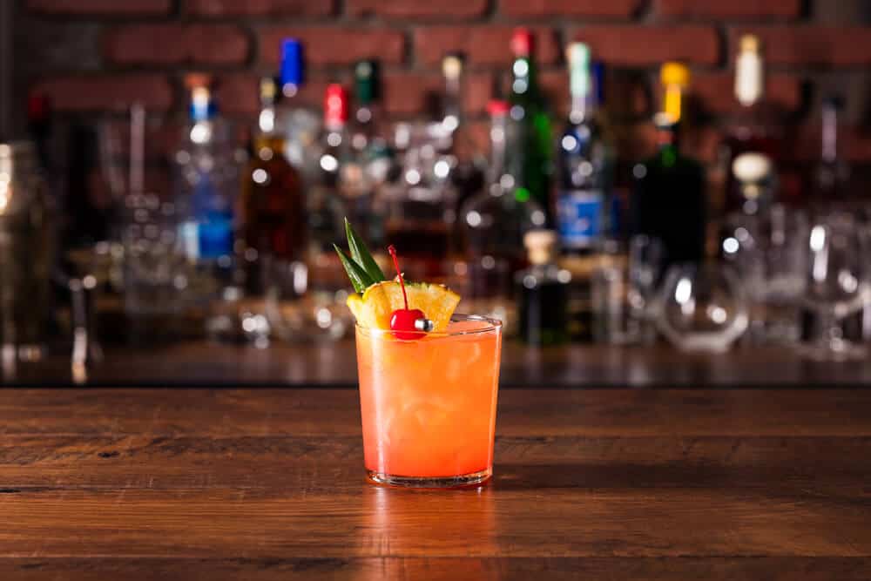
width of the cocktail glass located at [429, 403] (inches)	3
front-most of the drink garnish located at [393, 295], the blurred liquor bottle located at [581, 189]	drink garnish
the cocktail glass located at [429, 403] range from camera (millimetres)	1024
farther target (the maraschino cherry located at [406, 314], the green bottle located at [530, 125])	green bottle
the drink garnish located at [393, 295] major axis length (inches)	3
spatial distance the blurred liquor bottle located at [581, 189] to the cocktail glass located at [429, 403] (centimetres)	98
